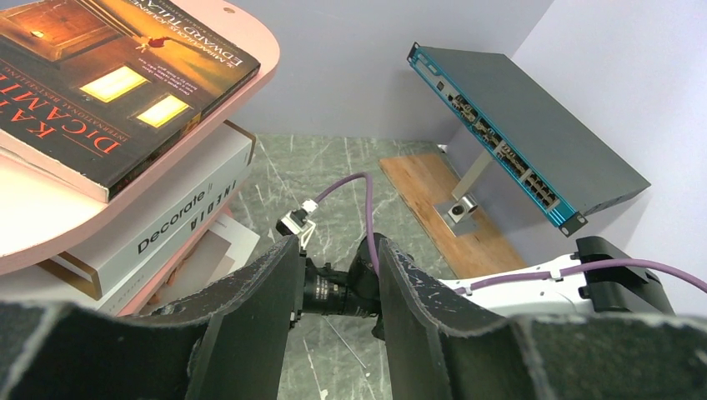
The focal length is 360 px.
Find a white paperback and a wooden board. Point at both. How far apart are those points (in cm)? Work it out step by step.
White paperback: pixel (97, 262), depth ≈ 26.1 cm
Wooden board: pixel (479, 254), depth ≈ 84.3 cm
Gap in the image plane ≈ 49.2 cm
Depth gap = 84.3 - 26.1 = 58.2 cm
Total distance = √(gap in the image plane² + depth gap²) = √(49.2² + 58.2²) = 76.2 cm
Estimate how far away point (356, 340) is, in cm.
60.3
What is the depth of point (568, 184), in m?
0.569
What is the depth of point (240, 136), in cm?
40.5
